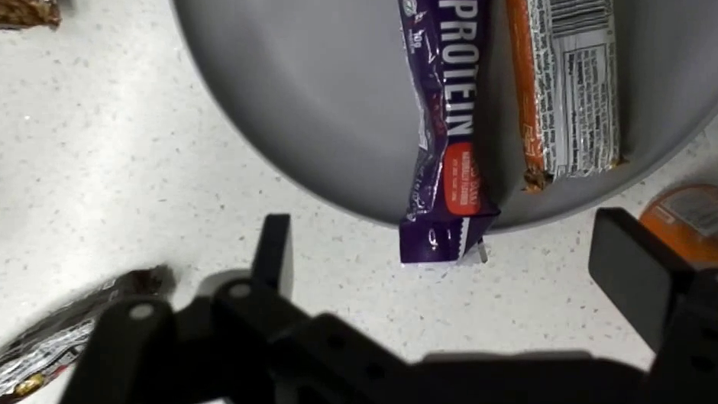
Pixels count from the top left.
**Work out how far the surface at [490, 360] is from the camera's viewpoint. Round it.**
Around 0.10 meters

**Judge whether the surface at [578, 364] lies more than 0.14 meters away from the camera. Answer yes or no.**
No

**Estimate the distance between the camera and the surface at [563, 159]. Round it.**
Around 0.25 meters

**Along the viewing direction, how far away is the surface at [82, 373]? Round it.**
Around 0.09 meters

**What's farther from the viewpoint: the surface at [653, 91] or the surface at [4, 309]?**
The surface at [4, 309]

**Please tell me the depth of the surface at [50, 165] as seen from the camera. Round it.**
Around 0.27 meters

